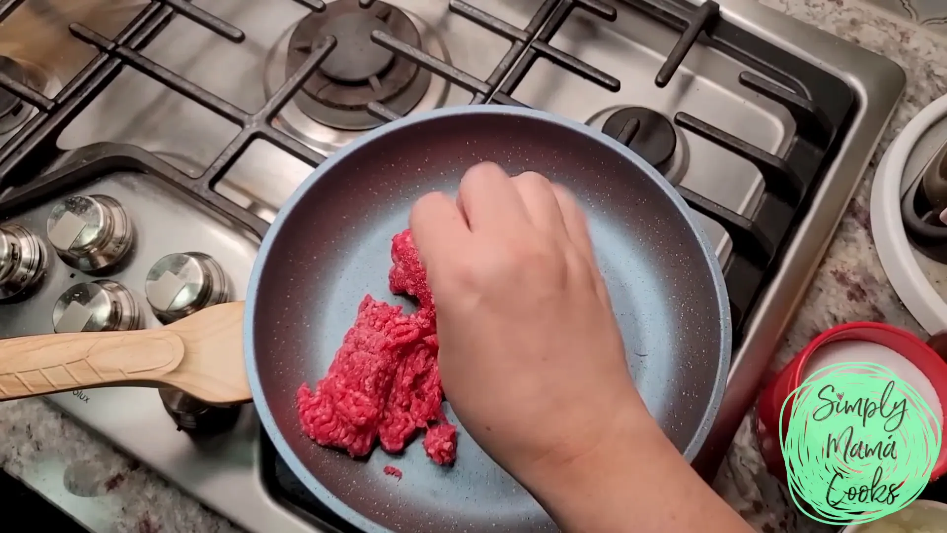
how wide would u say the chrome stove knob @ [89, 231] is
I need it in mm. It's about 49 mm across.
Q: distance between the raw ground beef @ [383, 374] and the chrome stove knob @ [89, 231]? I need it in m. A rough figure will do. The distance is about 0.18 m.
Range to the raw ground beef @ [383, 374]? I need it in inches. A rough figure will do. Somewhere near 20 in.
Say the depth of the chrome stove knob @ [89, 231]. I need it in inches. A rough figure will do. 20 in.
